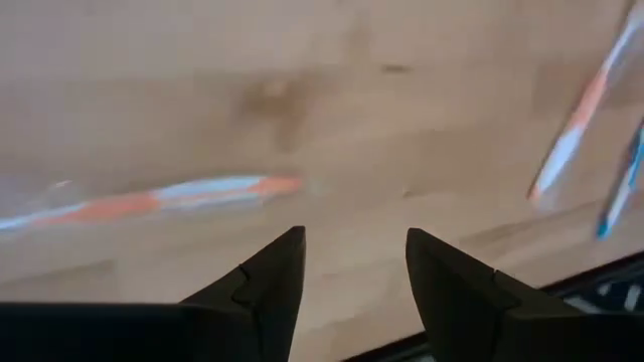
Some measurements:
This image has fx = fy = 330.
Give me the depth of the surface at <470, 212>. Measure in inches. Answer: 11 in
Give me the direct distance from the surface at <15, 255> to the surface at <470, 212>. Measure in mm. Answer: 295 mm
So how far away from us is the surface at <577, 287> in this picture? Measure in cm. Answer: 35 cm
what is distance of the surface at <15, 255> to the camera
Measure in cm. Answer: 16 cm
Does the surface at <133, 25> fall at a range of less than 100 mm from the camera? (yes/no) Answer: no
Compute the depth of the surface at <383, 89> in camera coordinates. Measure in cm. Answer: 20 cm
